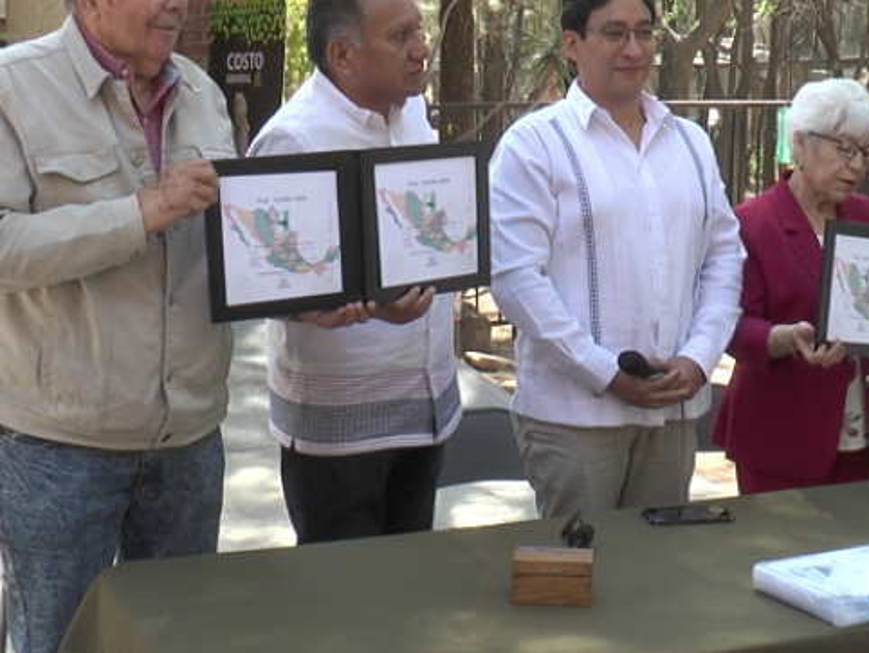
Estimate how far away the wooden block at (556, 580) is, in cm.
267.2
